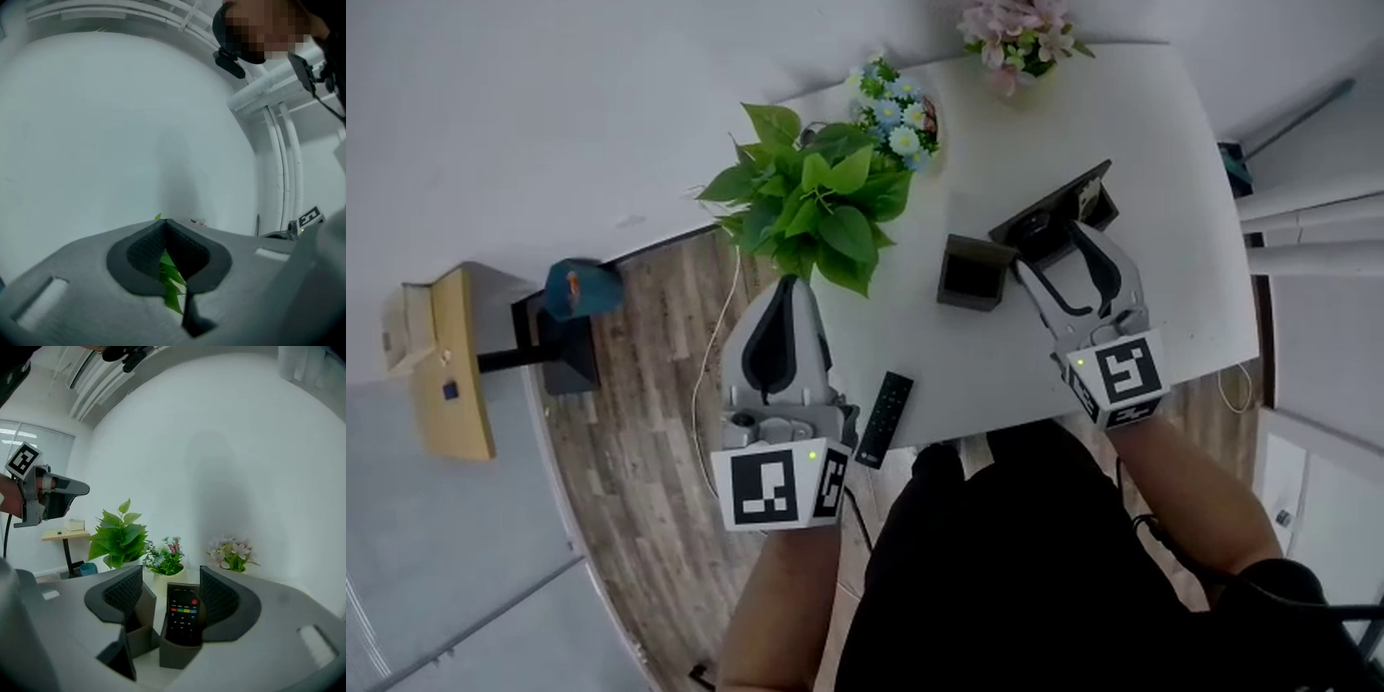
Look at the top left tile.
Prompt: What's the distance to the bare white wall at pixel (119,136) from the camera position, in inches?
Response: The depth is 16.5 inches.

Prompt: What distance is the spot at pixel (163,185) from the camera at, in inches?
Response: The depth is 19.5 inches.

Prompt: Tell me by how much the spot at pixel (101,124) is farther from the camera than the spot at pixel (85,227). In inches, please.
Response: I'd say 2.7 inches.

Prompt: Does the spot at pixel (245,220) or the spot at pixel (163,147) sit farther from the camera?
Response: The more distant is the spot at pixel (245,220).

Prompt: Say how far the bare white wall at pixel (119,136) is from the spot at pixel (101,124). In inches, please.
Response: Roughly 4.3 inches.

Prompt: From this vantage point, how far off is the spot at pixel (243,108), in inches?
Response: The spot at pixel (243,108) sits about 37.1 inches away.

